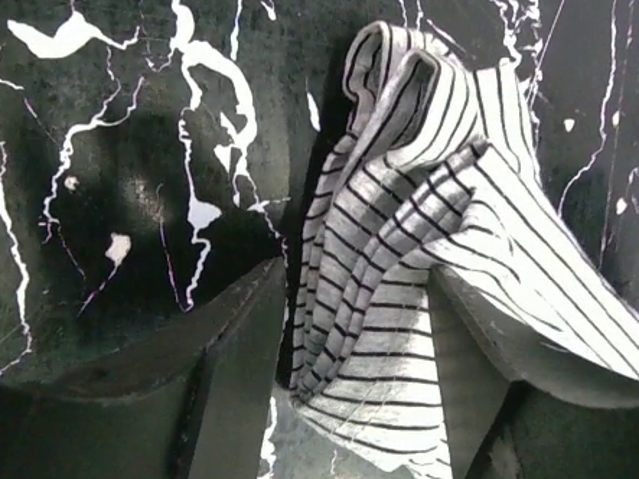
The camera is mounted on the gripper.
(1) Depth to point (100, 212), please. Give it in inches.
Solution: around 5.2 inches
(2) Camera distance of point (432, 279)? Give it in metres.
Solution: around 0.136 metres
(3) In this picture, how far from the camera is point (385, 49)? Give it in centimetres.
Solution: around 13.5 centimetres
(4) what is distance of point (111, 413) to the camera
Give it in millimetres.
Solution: around 51 millimetres
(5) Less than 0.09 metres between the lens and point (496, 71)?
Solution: no
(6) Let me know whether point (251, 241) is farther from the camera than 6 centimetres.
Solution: yes
